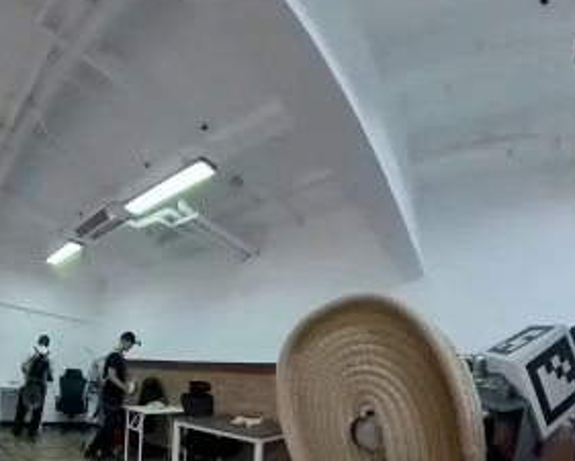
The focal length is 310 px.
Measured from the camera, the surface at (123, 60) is two hundred twenty-five centimetres away.
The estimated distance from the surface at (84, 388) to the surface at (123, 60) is five hundred twenty-six centimetres.
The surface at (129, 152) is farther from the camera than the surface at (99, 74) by eighty-one centimetres.
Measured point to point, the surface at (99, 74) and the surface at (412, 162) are two hundred seventy-nine centimetres apart.
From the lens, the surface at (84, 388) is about four hundred thirty-seven centimetres away.
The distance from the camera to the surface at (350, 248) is three hundred thirty-three centimetres.
